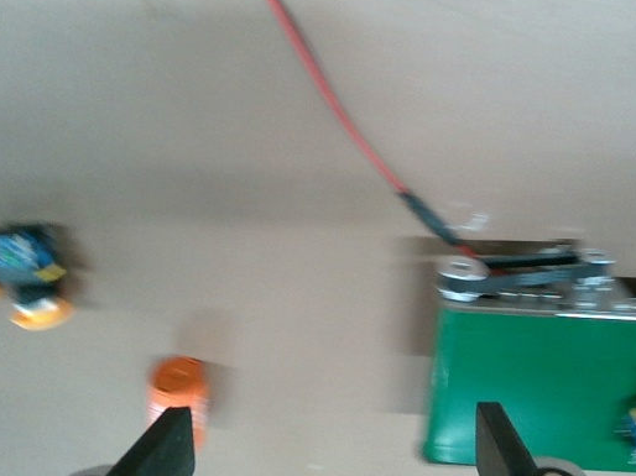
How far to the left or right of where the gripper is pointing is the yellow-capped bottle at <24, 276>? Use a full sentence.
The side offset from the fingertips to the yellow-capped bottle at <24, 276> works out to 25.0 centimeters left.
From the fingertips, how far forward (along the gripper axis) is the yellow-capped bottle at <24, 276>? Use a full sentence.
Along the gripper's pointing direction, the yellow-capped bottle at <24, 276> lies ahead of the fingertips by 19.7 centimeters.
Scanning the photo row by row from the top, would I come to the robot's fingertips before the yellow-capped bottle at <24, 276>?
No.
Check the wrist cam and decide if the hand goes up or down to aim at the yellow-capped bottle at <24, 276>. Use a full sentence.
From the wrist cam's viewpoint, getting the tool on the yellow-capped bottle at <24, 276> means going up.
